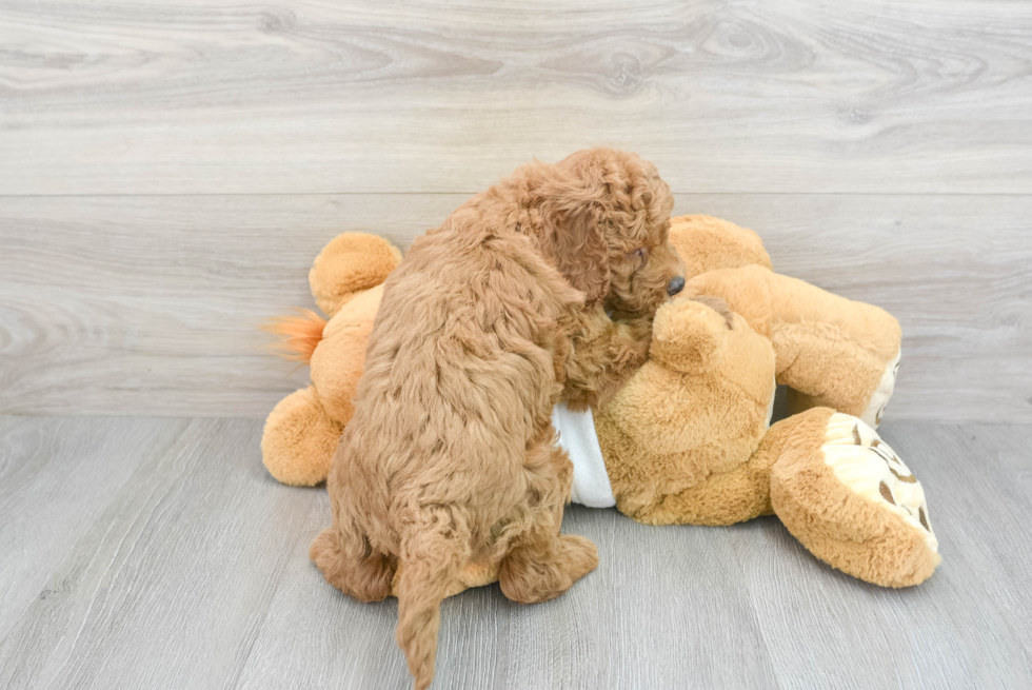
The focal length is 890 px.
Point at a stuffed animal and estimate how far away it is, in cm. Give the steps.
Location: (683, 406)
Opposite edges: (273, 327), (920, 485)
Apparent span = sqrt((920 - 273)^2 + (485 - 327)^2) = 666 px
Physical span: about 50.0 cm
Depth = focal length * physical span / apparent span = 890 * 50.0 / 666 = 66.8 cm
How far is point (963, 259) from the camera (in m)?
0.763
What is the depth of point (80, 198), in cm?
78.5
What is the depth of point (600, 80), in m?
0.719
